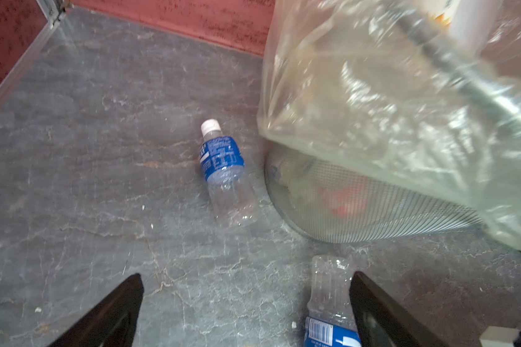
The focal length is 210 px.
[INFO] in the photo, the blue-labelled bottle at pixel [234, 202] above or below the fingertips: above
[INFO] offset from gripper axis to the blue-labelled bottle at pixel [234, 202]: left 1.8 cm; down 11.4 cm
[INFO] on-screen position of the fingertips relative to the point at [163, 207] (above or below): below
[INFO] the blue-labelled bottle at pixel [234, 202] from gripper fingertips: 24.3 cm
